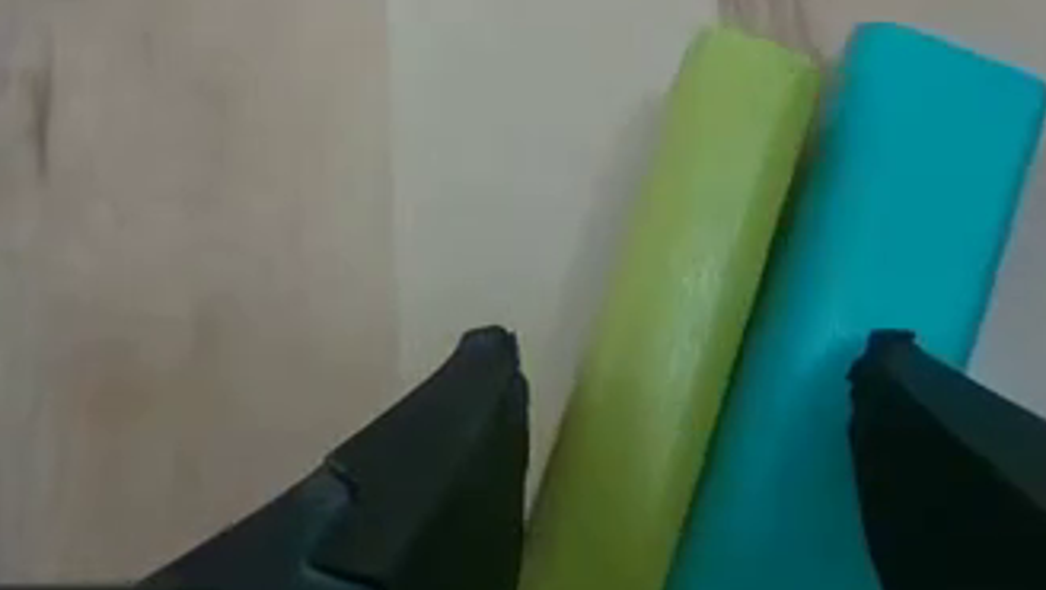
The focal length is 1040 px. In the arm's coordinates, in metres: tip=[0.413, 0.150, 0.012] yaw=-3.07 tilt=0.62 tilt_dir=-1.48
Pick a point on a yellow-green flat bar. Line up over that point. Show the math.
Yellow-green flat bar: pixel (652, 381)
Where the gripper would land: (694, 378)
Gap right in the image ~ -0.005 m
Gap up in the image ~ 0.000 m
Image right, in the arm's axes = (cos(yaw), sin(yaw)) = (cos(-3.07), sin(-3.07)) = (-0.997, -0.072)
Image up, in the arm's axes = (-sin(yaw), cos(yaw)) = (0.072, -0.997)
Move = gap right * image right + gap up * image up = -0.005 * (-0.997, -0.072) + 0.000 * (0.072, -0.997) = (0.005, 0.000) m
Goal = tip + move = (0.413, 0.150) + (0.005, 0.000) = (0.418, 0.150) m
Distance to move = sqrt(0.005**2 + 0.000**2) = 0.005 m
Already lined up (within 0.02 m)? 0.005 < 0.02, so yes
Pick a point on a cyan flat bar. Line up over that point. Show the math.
Cyan flat bar: pixel (840, 291)
Where the gripper would land: (694, 378)
Gap right in the image ~ 0.017 m
Gap up in the image ~ 0.010 m
Image right, in the arm's axes = (cos(yaw), sin(yaw)) = (cos(-3.07), sin(-3.07)) = (-0.997, -0.072)
Image up, in the arm's axes = (-sin(yaw), cos(yaw)) = (0.072, -0.997)
Move = gap right * image right + gap up * image up = 0.017 * (-0.997, -0.072) + 0.010 * (0.072, -0.997) = (-0.016, -0.011) m
Goal = tip + move = (0.413, 0.150) + (-0.016, -0.011) = (0.397, 0.139) m
Distance to move = sqrt((-0.016)**2 + (-0.011)**2) = 0.019 m
Already lined up (within 0.02 m)? 0.019 < 0.02, so yes
